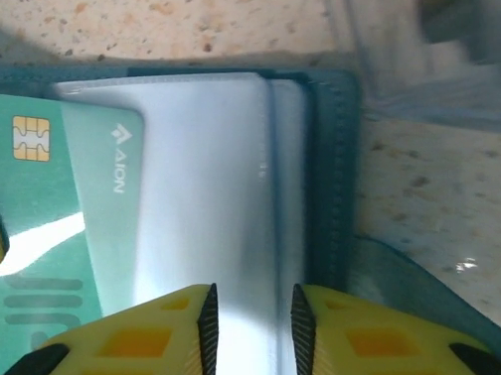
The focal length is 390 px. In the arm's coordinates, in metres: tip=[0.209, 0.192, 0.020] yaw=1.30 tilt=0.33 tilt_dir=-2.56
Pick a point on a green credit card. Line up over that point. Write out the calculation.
Green credit card: at (48, 166)
Where the gripper would land: (263, 286)
Gap right in the picture: about -0.053 m
Gap up in the picture: about 0.032 m
Picture right, in the arm's axes = (cos(yaw), sin(yaw)) = (cos(1.30), sin(1.30)) = (0.267, 0.964)
Picture up, in the arm's axes = (-sin(yaw), cos(yaw)) = (-0.964, 0.267)
Move = gap right * picture right + gap up * picture up = -0.053 * (0.267, 0.964) + 0.032 * (-0.964, 0.267) = (-0.045, -0.043) m
Target = tip + move = (0.209, 0.192) + (-0.045, -0.043) = (0.164, 0.149) m
Distance to move = sqrt((-0.045)^2 + (-0.043)^2) = 0.062 m
Lined up before the move (within 0.02 m)? 0.062 >= 0.02, so no
